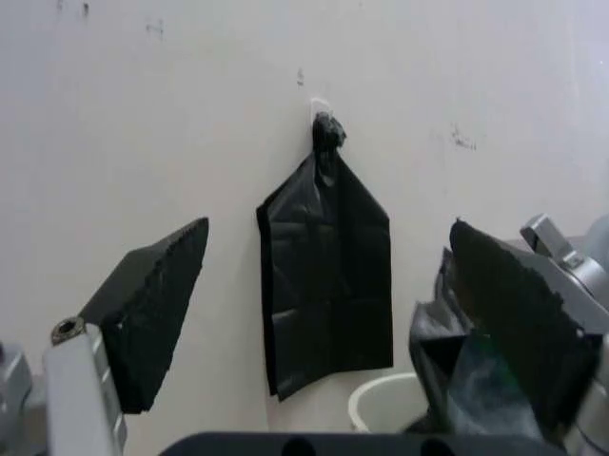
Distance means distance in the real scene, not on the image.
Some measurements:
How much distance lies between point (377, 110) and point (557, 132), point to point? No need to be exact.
Somewhere around 109 cm.
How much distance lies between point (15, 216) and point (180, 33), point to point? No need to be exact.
Somewhere around 33 cm.
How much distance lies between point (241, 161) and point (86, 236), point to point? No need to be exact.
Somewhere around 27 cm.
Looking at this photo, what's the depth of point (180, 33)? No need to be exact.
The camera is 55 cm from point (180, 33).
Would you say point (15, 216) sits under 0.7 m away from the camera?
yes
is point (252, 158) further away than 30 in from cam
no
